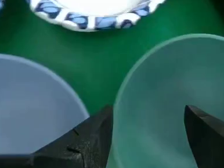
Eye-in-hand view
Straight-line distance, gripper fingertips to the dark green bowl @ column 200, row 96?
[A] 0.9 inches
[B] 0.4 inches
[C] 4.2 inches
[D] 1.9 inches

[C]

